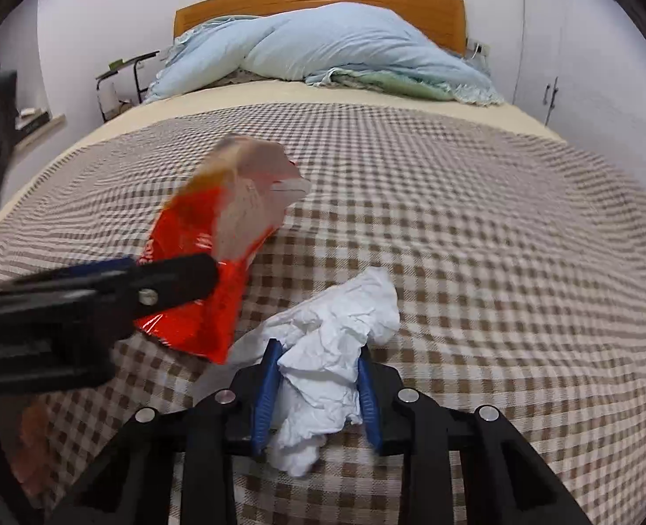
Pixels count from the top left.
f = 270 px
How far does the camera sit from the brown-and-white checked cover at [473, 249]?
17.9 centimetres.
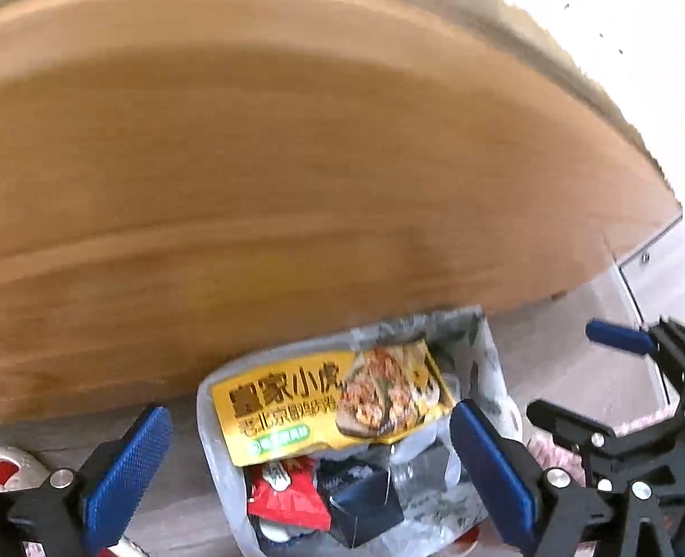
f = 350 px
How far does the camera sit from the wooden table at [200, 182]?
9.7 centimetres.
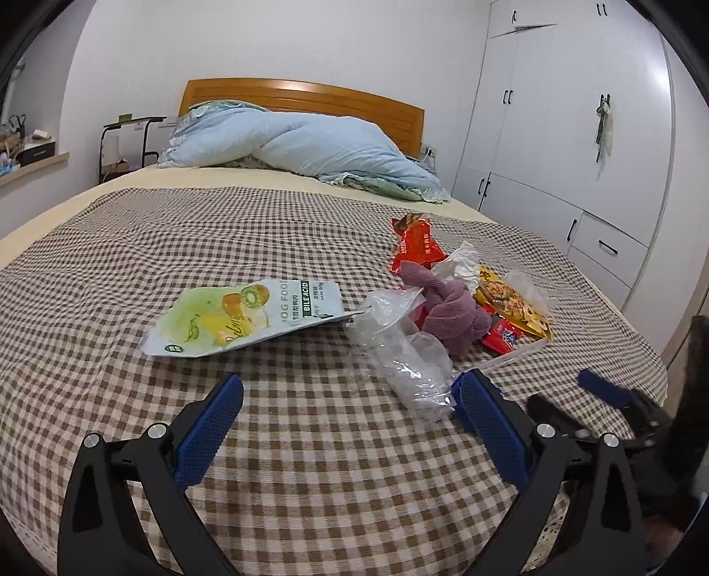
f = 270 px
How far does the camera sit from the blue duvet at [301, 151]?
105.2 centimetres.
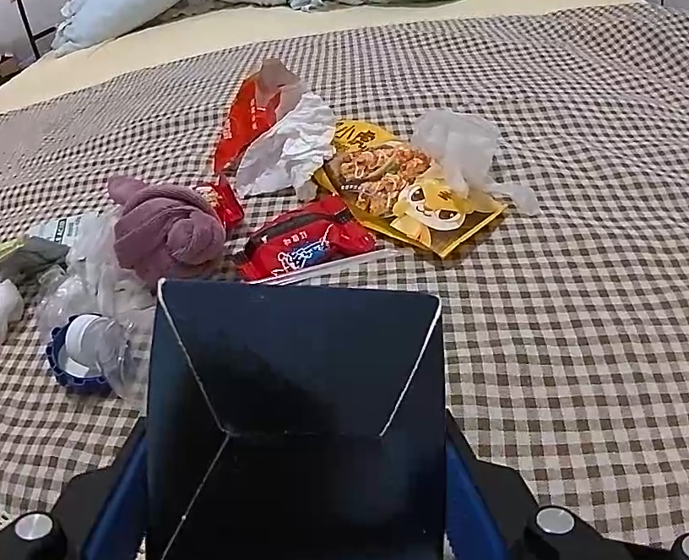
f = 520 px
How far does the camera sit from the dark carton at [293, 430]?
10.3 centimetres.
